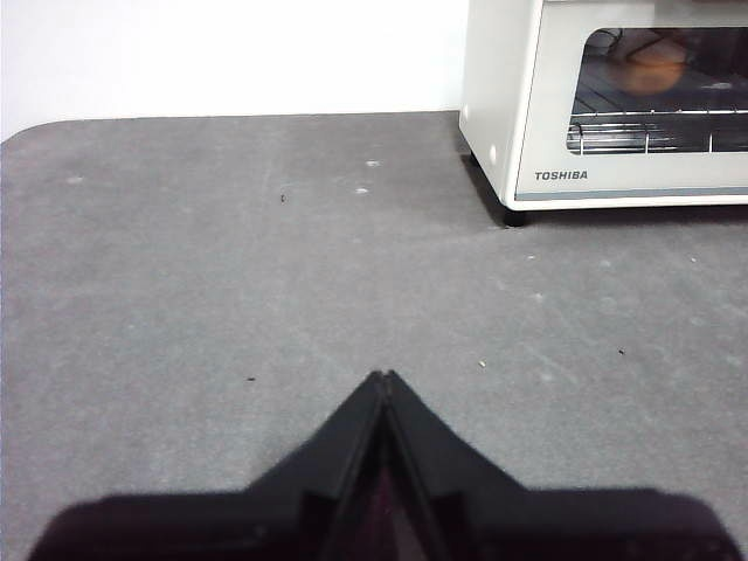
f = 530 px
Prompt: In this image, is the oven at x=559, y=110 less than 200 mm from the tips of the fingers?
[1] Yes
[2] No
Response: 2

